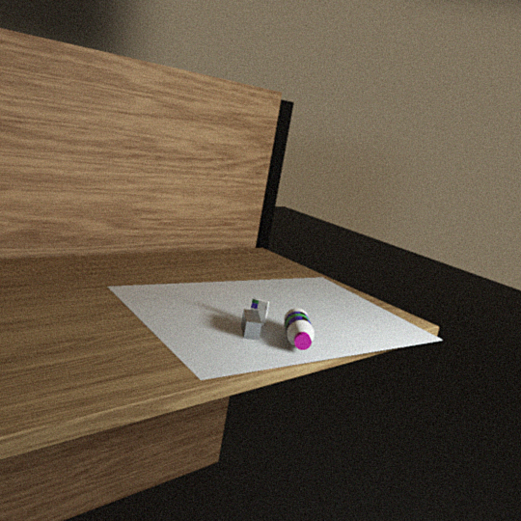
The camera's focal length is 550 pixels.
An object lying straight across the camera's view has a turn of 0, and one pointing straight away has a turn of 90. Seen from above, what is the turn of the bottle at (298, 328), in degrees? 86
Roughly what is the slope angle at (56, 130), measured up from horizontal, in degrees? 90
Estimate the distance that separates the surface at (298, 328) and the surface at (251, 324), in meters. 0.084
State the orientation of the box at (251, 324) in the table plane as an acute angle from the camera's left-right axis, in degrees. 83
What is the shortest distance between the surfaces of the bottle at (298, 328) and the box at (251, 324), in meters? 0.047
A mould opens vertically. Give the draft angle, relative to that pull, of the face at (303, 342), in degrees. 0
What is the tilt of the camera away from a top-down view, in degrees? 75
